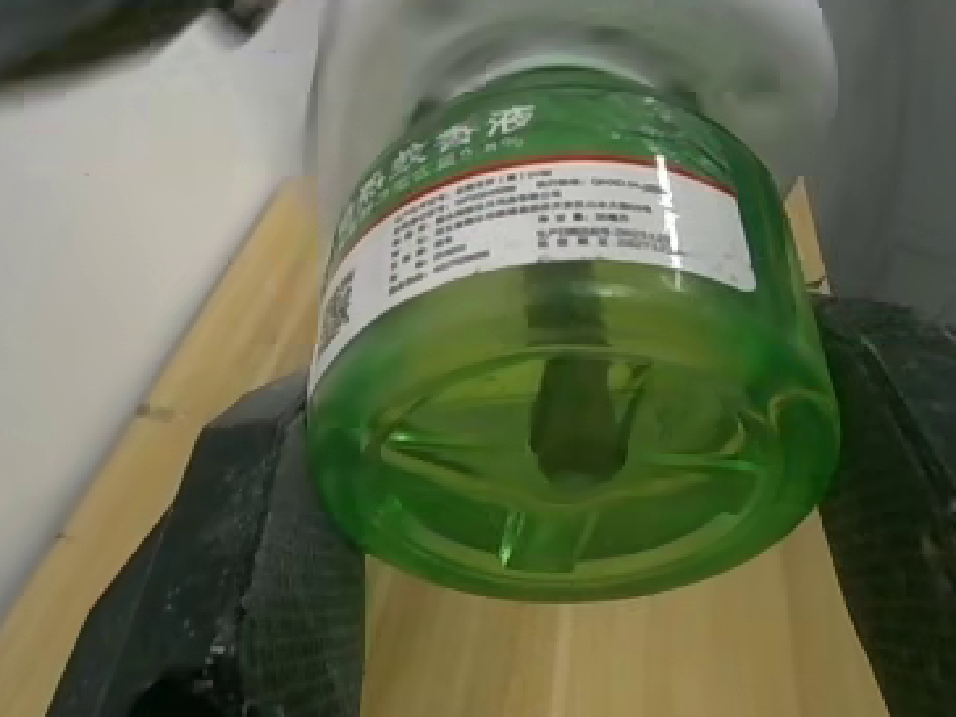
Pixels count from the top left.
More than 2.6cm wide: is that true of the green liquid bottle seen at column 505, row 355? Yep.
At what distance from the camera does the green liquid bottle seen at column 505, row 355 appear? (Unit: centimeters) It's 7.1cm away.
